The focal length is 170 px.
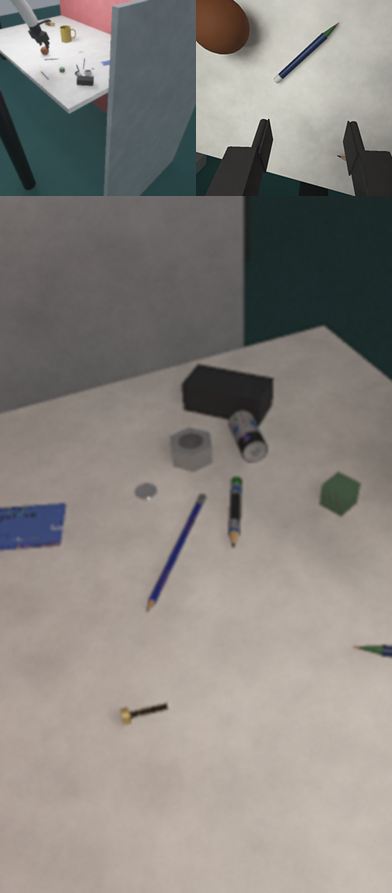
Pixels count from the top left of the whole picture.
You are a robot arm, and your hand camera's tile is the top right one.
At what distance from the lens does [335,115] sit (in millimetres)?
217

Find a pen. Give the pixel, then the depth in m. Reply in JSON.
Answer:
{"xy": [304, 54], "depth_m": 0.192}

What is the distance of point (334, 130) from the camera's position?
22.4 cm

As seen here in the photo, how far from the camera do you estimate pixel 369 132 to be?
0.713 ft

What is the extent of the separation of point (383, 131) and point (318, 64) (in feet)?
0.41

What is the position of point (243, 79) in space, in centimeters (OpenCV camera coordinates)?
(-6.5, -2.4, 22.1)

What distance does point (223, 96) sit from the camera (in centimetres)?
23.3

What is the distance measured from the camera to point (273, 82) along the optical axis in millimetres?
217

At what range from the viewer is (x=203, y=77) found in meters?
0.23

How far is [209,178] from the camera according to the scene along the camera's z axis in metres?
1.44

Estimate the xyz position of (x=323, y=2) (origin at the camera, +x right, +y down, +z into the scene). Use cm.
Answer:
(3.2, -10.4, 18.1)

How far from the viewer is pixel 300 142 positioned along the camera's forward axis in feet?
0.78

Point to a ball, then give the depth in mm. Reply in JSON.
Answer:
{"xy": [218, 24], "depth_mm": 152}
